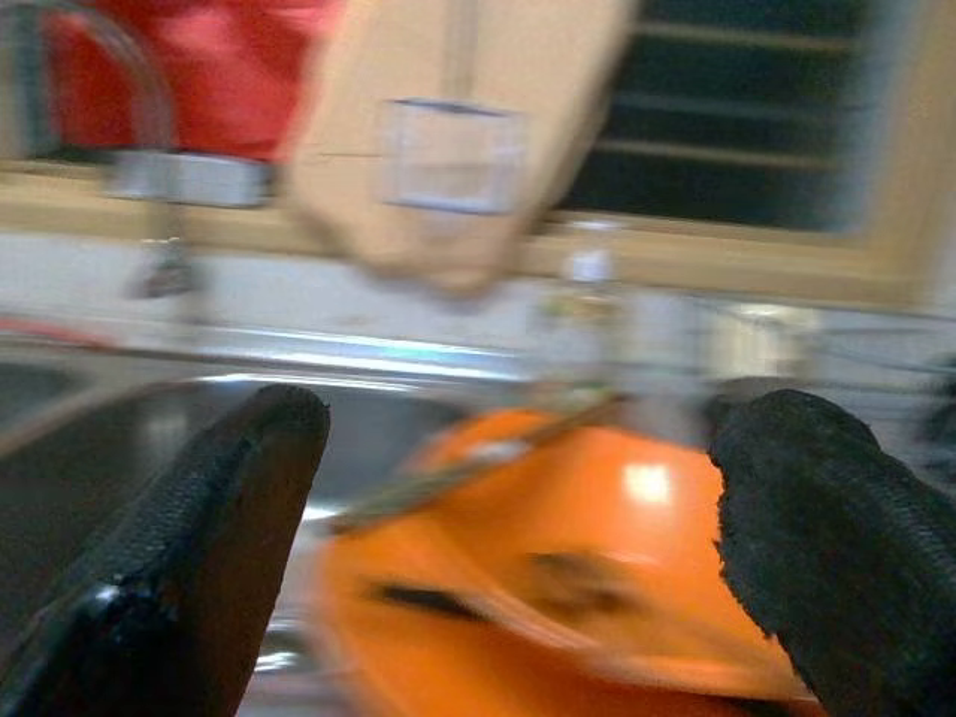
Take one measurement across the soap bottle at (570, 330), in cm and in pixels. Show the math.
Physical size ~ 7.7 cm
Endpoints: (532, 330), (619, 330)
Apparent size = 619 - 532 = 87 px
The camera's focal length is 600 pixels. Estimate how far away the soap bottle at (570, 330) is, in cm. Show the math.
Distance = focal length * physical size / apparent size = 600 * 7.7 / 87 = 53.1 cm
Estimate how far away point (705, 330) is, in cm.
57.7
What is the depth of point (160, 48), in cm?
61.6
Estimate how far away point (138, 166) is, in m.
0.66
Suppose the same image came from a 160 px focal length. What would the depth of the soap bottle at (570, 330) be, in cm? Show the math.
Distance = focal length * physical size / apparent size = 160 * 7.7 / 87 = 14.2 cm
